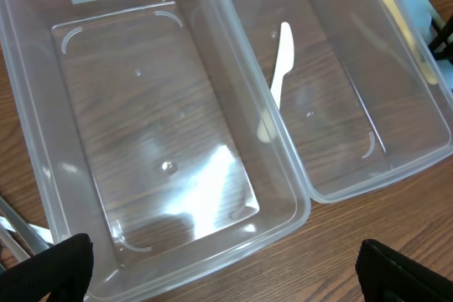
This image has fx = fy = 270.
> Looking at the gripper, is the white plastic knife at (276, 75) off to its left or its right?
right
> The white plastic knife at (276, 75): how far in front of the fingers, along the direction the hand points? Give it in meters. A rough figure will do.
0.28 m
